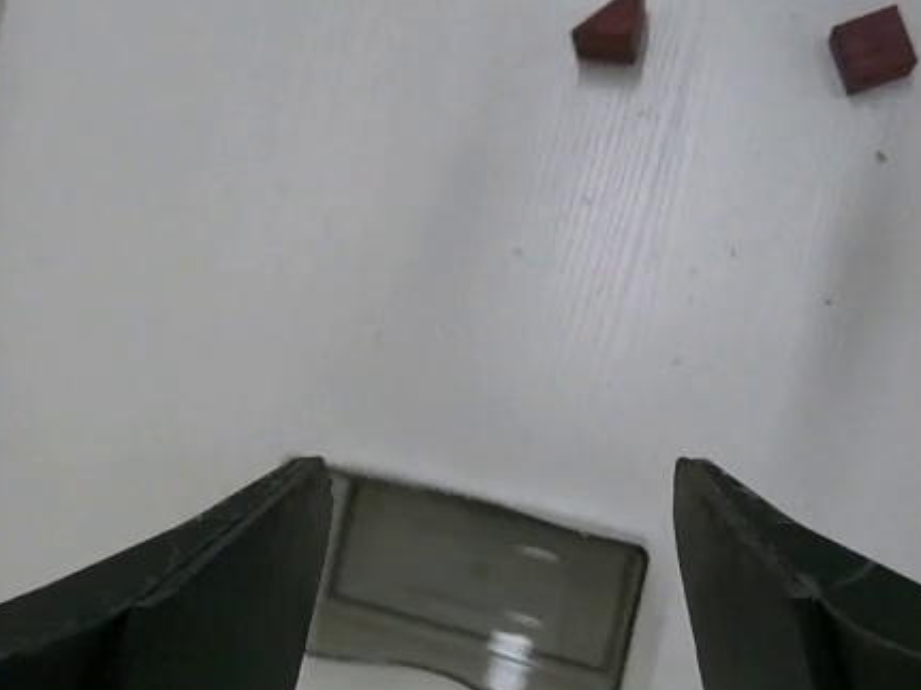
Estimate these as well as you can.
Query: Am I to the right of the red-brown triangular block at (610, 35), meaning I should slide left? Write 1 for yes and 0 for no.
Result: 0
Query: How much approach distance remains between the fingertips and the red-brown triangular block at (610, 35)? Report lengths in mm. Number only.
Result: 282
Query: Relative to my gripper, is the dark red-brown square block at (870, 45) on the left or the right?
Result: right
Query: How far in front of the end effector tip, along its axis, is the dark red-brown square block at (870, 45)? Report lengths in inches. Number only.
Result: 10.7
